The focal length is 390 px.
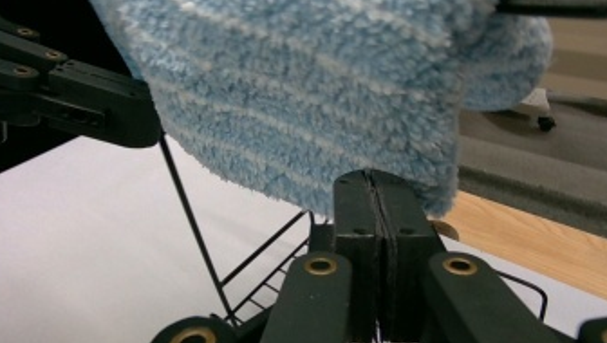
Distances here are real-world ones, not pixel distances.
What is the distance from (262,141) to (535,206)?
4.387 ft

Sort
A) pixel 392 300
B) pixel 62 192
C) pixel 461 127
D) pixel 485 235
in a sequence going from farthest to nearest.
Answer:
pixel 461 127 → pixel 62 192 → pixel 485 235 → pixel 392 300

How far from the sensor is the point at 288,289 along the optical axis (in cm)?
6.2

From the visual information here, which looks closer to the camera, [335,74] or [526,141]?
[335,74]

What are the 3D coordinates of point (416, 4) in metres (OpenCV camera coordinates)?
(0.029, -0.043, 0.100)

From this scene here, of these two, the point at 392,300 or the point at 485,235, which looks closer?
the point at 392,300

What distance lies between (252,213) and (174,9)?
0.329m

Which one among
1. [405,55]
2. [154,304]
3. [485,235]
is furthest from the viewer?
[485,235]

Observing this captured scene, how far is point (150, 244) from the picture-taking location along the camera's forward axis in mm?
429

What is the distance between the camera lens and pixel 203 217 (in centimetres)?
45.5

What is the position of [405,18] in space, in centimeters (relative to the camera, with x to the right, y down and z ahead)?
(2.7, -4.0, 10.2)

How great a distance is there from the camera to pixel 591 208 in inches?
46.65

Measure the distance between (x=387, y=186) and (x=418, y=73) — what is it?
1.34 inches

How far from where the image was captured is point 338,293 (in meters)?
0.061

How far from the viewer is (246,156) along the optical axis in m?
0.153

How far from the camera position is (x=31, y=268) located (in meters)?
0.423

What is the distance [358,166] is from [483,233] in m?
0.335

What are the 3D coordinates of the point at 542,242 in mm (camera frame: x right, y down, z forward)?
(243, 72, 378)

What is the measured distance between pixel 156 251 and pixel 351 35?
0.370m

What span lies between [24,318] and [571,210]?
138.6 cm

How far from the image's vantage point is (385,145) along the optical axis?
0.350ft

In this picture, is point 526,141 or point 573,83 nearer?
point 573,83

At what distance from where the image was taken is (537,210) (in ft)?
3.993
